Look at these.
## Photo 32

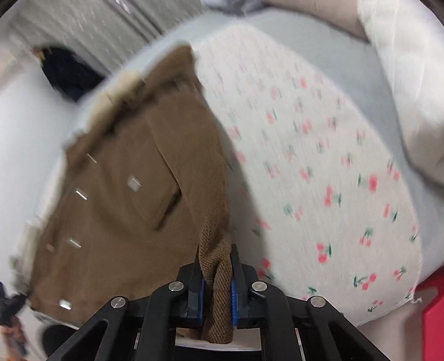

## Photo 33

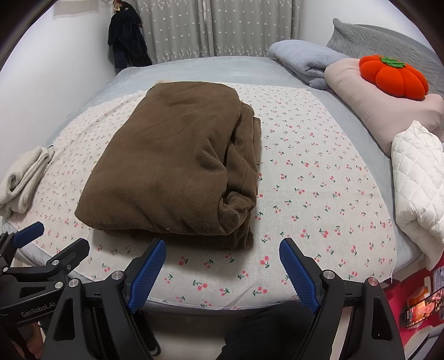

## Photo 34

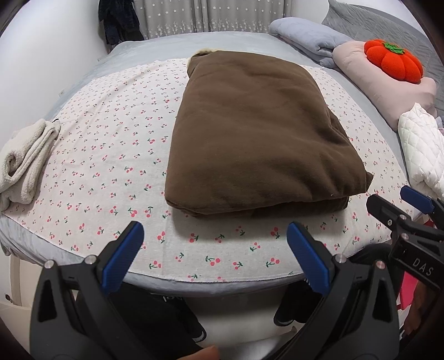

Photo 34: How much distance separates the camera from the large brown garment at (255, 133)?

218 mm

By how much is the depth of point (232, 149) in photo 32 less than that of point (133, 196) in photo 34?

60 mm

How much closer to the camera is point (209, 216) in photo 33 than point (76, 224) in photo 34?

57 mm

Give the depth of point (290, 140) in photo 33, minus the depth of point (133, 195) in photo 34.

89 mm

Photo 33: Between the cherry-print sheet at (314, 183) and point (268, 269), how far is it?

181 mm

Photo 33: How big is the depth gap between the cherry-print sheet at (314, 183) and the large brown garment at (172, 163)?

69 mm

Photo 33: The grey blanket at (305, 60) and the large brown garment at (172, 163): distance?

889 mm

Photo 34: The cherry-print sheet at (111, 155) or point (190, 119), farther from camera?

the cherry-print sheet at (111, 155)

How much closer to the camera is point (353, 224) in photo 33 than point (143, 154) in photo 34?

86 mm

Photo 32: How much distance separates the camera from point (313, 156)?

165 mm

